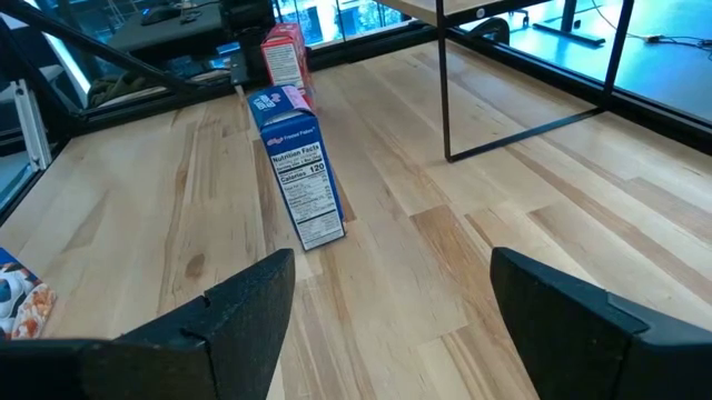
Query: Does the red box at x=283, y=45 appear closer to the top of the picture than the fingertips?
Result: Yes.
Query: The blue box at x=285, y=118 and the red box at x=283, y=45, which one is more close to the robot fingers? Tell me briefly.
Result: My pick is the blue box.
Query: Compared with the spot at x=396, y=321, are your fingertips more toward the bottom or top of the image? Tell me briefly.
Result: The fingertips are closer to the top edge than the spot at x=396, y=321.
